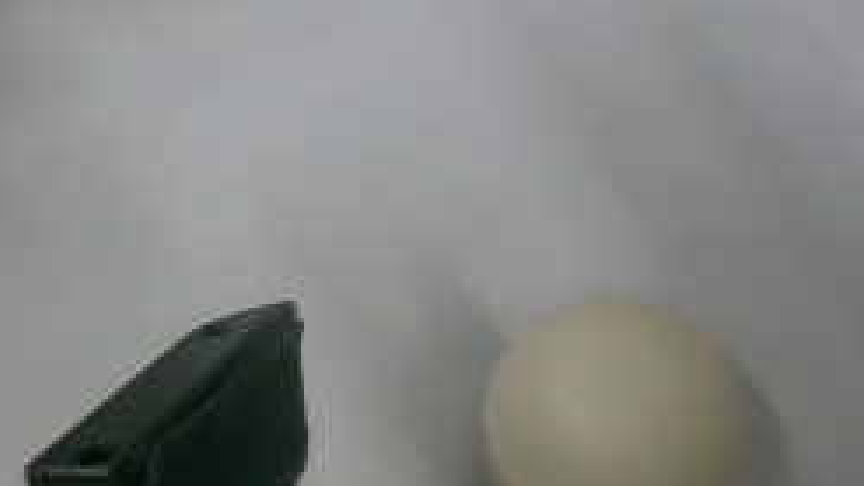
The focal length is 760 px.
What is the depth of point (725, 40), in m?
0.157
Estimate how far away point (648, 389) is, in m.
0.102
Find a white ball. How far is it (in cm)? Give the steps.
Pixel: (610, 417)
Opposite edges: (487, 435), (743, 435)
Span in the image = 743 - 487 = 256 px
Real span ≈ 3.7 cm
Depth = focal length * real span / span in the image = 760 * 3.7 / 256 = 11.0 cm
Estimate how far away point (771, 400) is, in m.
0.139
